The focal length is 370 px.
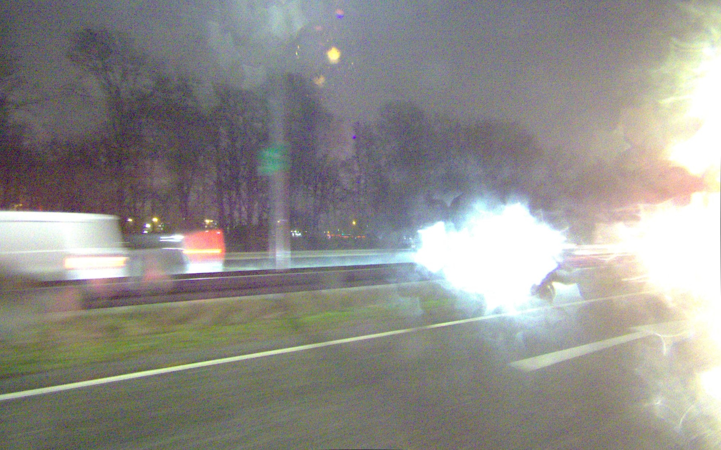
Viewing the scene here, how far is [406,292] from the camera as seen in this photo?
7.35 metres

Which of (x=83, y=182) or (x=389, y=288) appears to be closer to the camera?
(x=389, y=288)

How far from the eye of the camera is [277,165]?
5969mm

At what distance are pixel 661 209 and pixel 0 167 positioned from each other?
2330 inches

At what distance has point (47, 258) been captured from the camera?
266 inches

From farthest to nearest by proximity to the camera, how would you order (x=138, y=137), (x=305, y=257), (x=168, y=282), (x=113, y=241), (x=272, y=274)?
(x=305, y=257)
(x=138, y=137)
(x=113, y=241)
(x=272, y=274)
(x=168, y=282)

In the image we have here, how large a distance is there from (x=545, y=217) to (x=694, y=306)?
2577cm

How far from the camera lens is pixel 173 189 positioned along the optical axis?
18837 mm

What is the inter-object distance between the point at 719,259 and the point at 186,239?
21.3 meters

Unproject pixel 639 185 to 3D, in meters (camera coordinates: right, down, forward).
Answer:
(49.60, -7.31, 66.47)

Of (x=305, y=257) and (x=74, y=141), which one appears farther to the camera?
(x=74, y=141)

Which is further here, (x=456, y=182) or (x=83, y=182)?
(x=456, y=182)

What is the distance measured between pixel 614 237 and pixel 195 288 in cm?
4293

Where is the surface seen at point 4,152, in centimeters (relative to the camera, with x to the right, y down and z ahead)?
(-2293, -461, 2364)

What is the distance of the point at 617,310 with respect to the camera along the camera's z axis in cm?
672

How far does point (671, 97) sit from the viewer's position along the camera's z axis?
128 cm

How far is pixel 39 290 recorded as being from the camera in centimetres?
446

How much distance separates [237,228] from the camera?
19180 millimetres

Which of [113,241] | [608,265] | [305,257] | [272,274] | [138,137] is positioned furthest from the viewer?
[305,257]

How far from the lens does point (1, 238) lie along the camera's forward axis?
22.0ft

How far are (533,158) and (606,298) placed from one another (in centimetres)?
2569

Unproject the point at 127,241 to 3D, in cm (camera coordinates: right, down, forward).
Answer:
(-477, 27, 746)

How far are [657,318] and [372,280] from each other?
477cm
